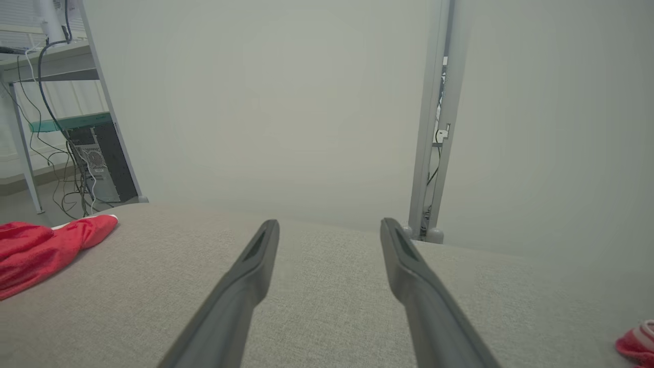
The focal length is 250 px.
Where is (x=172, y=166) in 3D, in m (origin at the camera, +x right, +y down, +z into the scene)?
(-0.519, -0.056, 0.850)

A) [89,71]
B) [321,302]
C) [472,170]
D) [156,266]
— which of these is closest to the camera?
[321,302]

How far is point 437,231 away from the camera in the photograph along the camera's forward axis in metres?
0.652

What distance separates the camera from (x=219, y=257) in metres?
0.328

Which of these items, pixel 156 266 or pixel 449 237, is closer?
pixel 156 266

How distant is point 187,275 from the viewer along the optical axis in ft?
0.955

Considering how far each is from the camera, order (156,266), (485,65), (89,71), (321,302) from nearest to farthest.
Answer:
(321,302) < (156,266) < (485,65) < (89,71)

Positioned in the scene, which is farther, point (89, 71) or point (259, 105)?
point (89, 71)

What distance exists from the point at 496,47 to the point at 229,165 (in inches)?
28.49

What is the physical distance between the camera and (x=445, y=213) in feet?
2.065

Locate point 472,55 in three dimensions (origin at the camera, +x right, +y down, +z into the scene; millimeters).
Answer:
(291, -252, 496)

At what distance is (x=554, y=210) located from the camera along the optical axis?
1.765ft

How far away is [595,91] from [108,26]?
48.40 inches

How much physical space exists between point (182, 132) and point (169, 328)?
0.706 meters

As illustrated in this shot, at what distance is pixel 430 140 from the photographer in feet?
1.907

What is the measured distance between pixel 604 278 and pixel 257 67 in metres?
0.744

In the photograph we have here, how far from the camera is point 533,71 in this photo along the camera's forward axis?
46.9 centimetres

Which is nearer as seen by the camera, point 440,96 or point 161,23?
point 440,96

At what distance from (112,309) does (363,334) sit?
0.247 meters

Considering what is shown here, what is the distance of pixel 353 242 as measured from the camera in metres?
0.373

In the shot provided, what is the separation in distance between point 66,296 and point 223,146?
1.793 feet

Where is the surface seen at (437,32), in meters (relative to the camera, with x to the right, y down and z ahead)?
(0.222, -0.302, 0.501)

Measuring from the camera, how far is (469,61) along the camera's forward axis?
1.643 ft
